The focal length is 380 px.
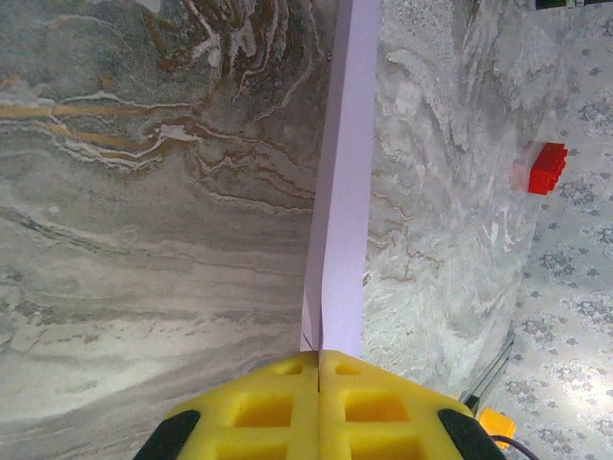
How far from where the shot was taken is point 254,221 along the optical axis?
120 mm

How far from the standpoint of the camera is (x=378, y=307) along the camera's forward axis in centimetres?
20.4

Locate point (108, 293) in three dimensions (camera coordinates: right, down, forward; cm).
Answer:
(-4.8, 1.5, 8.9)

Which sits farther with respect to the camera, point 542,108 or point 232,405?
point 542,108

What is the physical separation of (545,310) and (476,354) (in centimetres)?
25.0

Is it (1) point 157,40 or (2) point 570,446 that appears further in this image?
(2) point 570,446

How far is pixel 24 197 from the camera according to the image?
0.236 feet

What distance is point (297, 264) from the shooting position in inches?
5.55

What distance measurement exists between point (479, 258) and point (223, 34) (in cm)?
31.0

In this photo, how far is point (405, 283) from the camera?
22.4cm

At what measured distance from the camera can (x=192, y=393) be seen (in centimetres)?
11.7

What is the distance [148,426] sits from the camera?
0.352 ft

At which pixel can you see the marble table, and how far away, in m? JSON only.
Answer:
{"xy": [144, 240], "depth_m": 0.093}

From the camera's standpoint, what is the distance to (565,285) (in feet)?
1.900

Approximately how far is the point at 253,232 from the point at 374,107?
7.7 cm

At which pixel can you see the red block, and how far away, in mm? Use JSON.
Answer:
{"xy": [547, 168], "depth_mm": 416}

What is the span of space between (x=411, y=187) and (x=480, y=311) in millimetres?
257

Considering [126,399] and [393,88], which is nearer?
[126,399]

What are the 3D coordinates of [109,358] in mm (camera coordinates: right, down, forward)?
(-50, 32, 93)
